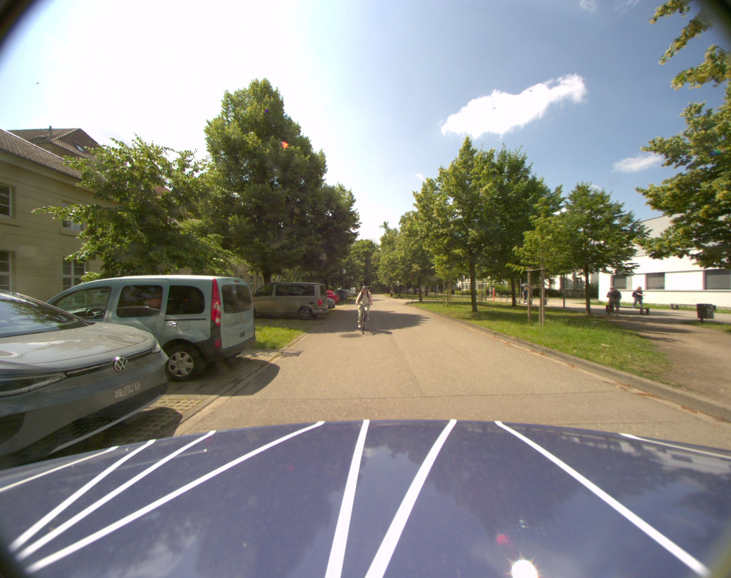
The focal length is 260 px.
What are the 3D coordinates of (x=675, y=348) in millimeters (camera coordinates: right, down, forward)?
(7866, 1451, 6553)

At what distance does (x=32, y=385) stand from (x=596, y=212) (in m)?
18.5

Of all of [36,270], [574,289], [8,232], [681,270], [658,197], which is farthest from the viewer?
[574,289]

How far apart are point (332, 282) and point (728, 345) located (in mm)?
33923

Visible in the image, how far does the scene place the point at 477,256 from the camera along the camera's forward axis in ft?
42.0

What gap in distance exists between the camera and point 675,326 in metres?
10.7

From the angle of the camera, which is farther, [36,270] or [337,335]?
[36,270]

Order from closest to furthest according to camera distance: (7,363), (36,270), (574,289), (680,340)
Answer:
(7,363), (680,340), (36,270), (574,289)

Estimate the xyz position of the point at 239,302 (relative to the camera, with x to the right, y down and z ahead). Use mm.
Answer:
(-2563, 221, 5163)

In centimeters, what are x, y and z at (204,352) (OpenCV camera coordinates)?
(-270, 101, 427)

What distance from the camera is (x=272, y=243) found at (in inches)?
535

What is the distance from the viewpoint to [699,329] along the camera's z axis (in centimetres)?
981

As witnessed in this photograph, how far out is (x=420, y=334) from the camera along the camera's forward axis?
9.25m

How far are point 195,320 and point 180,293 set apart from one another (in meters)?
0.52

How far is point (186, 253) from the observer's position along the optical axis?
7608mm

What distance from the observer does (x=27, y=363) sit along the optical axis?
2297 millimetres

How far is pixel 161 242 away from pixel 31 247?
38.0ft

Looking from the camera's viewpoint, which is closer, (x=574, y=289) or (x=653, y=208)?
(x=653, y=208)

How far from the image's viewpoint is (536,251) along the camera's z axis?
8.61 m

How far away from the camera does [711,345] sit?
23.1 ft

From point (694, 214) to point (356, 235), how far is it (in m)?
14.2

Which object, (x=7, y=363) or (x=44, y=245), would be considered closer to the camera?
(x=7, y=363)

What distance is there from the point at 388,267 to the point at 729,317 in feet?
72.7
